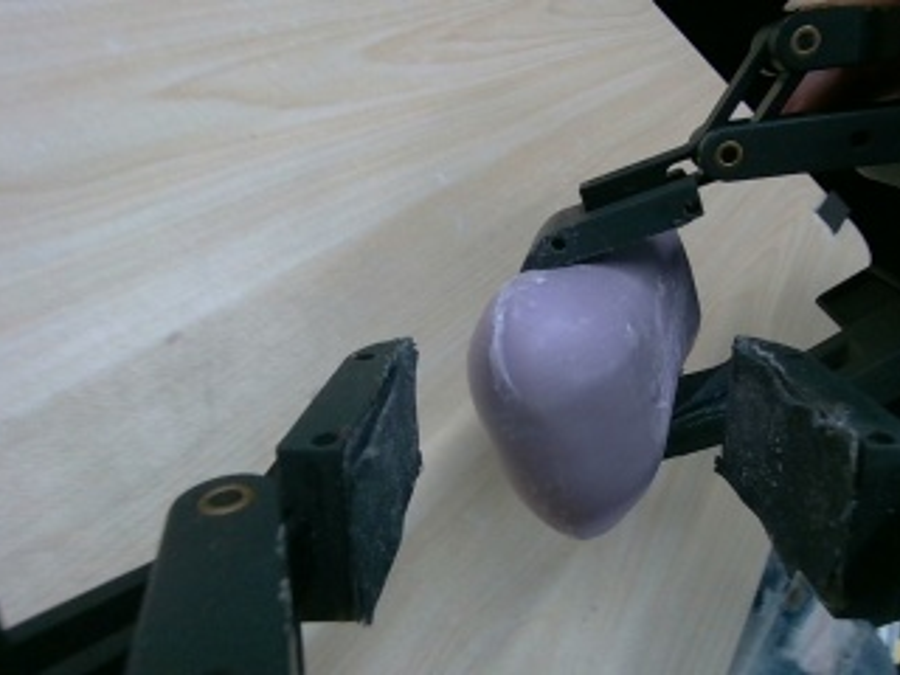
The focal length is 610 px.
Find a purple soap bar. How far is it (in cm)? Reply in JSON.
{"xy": [586, 330], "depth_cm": 11.3}
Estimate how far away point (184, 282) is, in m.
0.168
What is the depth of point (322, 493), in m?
0.069
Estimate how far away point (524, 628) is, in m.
0.173
